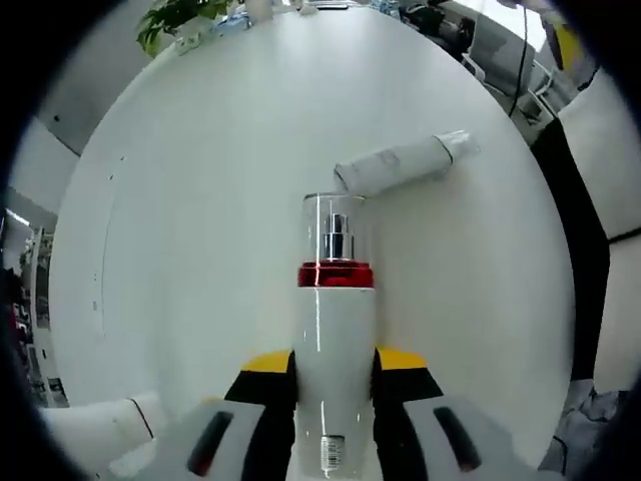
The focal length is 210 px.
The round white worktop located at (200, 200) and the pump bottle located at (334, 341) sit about 153 mm from each other.
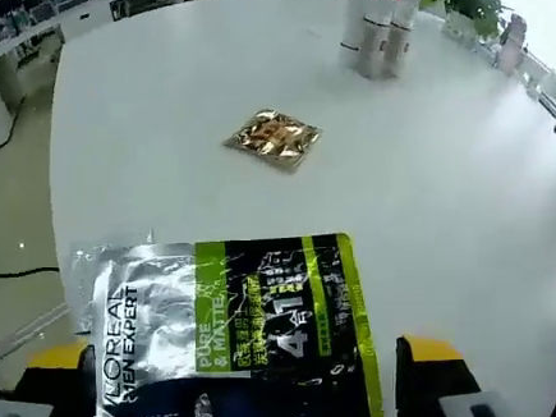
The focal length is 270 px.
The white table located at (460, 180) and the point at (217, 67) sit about 310 mm from each other.
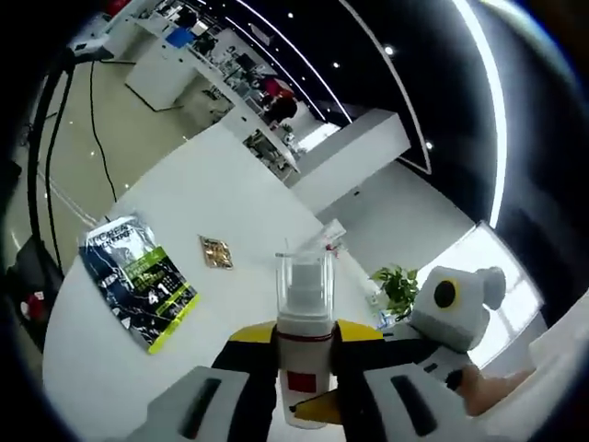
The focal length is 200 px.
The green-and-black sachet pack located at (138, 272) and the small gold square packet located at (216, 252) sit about 162 mm from each other.
